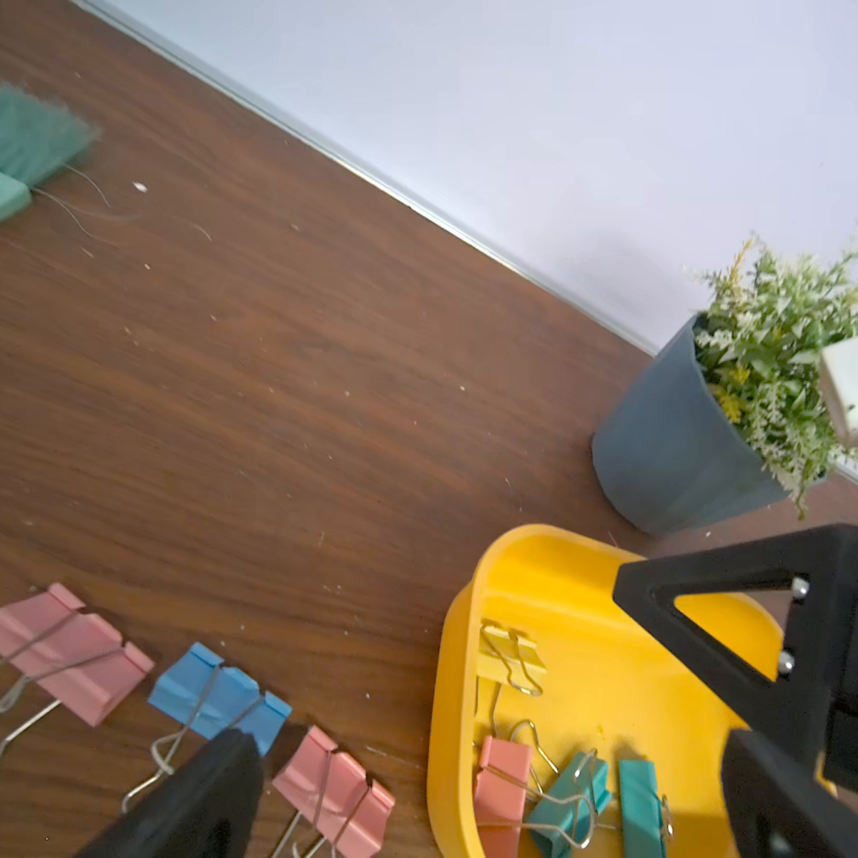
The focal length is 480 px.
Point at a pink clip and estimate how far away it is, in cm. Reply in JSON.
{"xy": [90, 686], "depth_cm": 18.2}
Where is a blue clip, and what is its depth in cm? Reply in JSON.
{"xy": [247, 710], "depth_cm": 20.6}
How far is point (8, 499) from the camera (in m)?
0.211
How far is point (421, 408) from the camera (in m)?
0.345
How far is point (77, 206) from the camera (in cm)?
28.8
